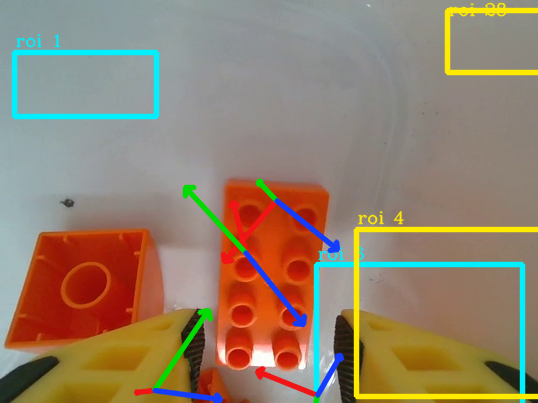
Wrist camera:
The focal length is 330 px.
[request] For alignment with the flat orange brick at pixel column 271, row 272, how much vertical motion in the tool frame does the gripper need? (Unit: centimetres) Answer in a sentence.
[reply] Nudge it 0.8 centimeters up.
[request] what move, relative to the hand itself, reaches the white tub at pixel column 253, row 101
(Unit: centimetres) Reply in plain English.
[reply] Should be 0.5 centimeters to the left, 5.7 centimeters up and 3.0 centimeters forward.
